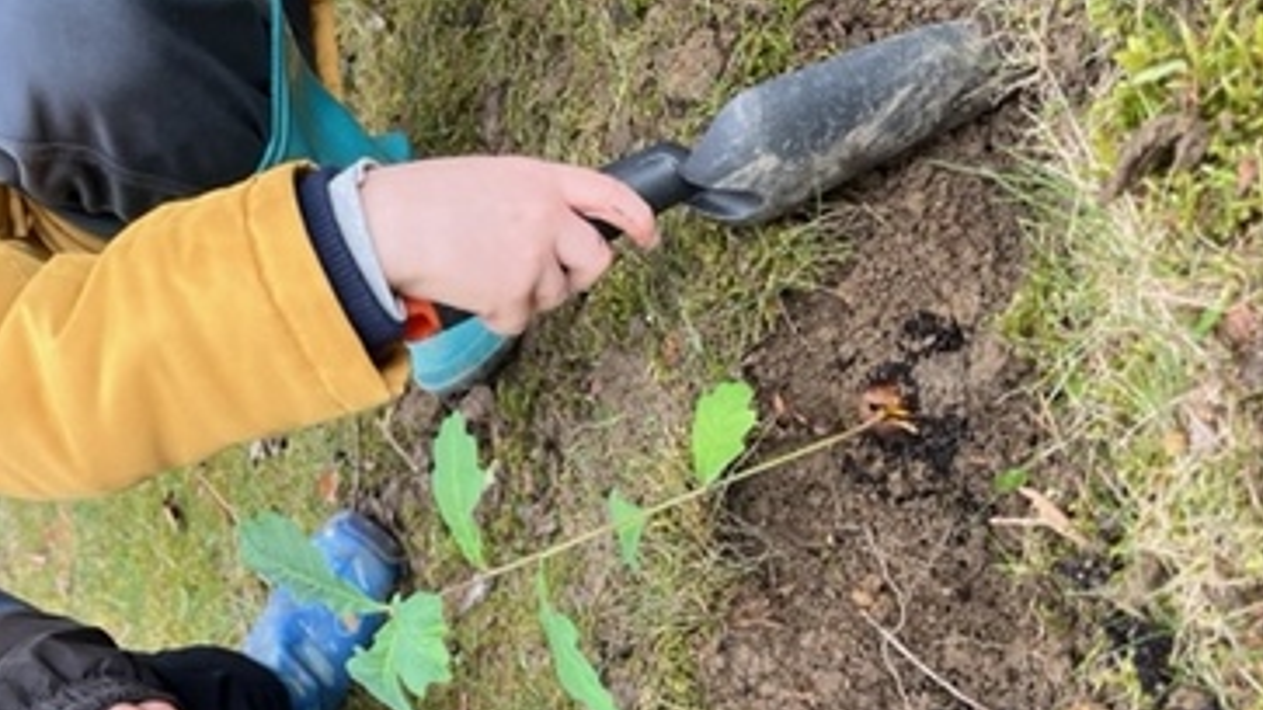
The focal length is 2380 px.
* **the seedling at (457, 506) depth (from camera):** 105.4 cm.
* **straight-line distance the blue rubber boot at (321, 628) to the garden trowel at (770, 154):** 50.6 cm.
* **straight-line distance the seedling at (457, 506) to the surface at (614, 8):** 34.3 cm.
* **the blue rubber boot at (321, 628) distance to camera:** 147.6 cm.
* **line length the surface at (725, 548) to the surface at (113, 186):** 37.0 cm.
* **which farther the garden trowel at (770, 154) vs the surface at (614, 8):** The surface at (614, 8).
